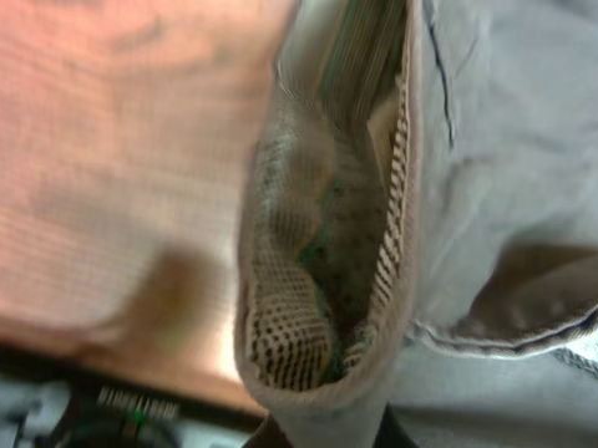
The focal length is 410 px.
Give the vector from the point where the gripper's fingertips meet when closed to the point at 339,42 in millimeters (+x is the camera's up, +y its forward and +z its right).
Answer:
(120, 95, 12)

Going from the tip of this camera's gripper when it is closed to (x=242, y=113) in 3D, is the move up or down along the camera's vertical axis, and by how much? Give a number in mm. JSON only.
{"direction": "up", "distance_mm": 90}

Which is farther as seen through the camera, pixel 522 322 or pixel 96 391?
pixel 96 391

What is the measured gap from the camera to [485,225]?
21.1cm

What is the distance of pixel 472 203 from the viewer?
0.680ft

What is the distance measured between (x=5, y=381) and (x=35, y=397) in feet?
0.06

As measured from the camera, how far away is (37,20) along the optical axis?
0.20 meters

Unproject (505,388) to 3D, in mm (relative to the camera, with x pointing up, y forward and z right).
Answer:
(-97, 227, 122)

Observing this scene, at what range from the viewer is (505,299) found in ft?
0.72

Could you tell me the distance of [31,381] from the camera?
0.23 m

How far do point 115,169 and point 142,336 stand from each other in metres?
0.10

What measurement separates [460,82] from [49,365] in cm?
27.7

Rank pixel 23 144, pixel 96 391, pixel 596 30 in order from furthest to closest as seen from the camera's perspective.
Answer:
pixel 96 391
pixel 23 144
pixel 596 30

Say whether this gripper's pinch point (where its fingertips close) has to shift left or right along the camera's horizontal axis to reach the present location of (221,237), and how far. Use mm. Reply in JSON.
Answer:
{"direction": "left", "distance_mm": 51}

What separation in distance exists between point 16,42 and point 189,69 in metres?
0.08

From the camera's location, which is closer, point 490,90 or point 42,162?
point 490,90

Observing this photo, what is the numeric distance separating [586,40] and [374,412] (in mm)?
220

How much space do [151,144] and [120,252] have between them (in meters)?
0.06

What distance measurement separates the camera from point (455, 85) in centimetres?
19.3

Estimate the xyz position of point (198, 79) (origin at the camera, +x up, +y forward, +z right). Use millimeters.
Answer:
(72, 205, -49)

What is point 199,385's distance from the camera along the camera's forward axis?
0.872 feet

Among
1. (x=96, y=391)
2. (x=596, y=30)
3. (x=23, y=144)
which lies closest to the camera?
(x=596, y=30)

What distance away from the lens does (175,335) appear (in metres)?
0.25

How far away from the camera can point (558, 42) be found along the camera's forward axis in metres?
0.19

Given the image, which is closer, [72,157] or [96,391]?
[72,157]

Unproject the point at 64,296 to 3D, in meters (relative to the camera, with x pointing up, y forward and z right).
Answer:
(-0.042, 0.244, -0.134)

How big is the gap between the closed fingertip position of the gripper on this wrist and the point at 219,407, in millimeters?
199
